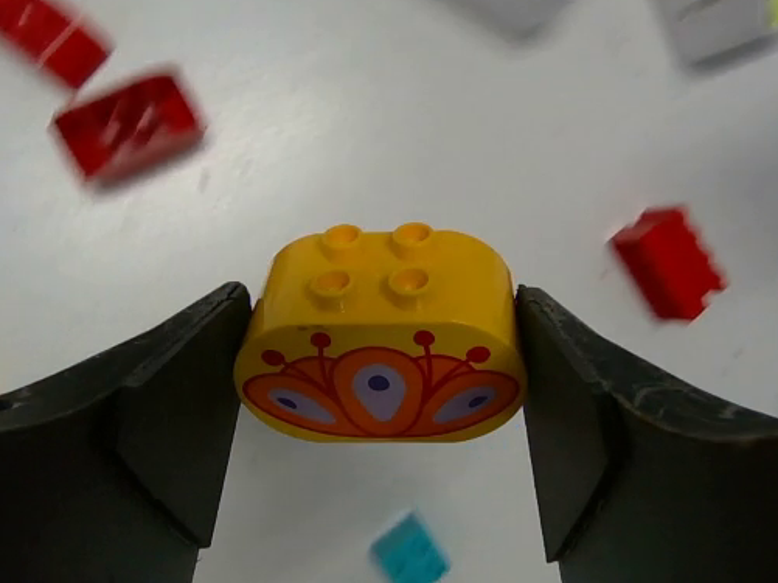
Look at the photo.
> Which is closest to the camera between the rounded yellow brick and the table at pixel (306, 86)?
the rounded yellow brick
> Would you mind estimating how wide the rounded yellow brick is?
5.4 cm
